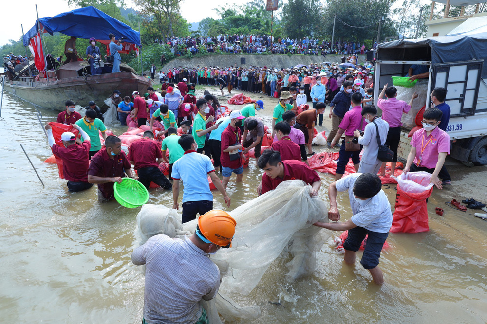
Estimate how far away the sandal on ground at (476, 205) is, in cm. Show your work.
Opposite edges: (465, 205), (485, 205)
Physical span ≈ 30.2 cm
Span in pixels = 485 - 465 = 20 px
Focal length ≈ 310 px
Depth = focal length · physical span / span in pixels = 310 · 30.2 / 20 = 468.1 cm
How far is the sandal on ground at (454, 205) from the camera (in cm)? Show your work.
Opposite edges: (445, 201), (465, 211)
Physical span ≈ 34.7 cm
Span in pixels = √((465 - 445)² + (211 - 201)²) = 22 px
Depth = focal length · physical span / span in pixels = 310 · 34.7 / 22 = 489.0 cm
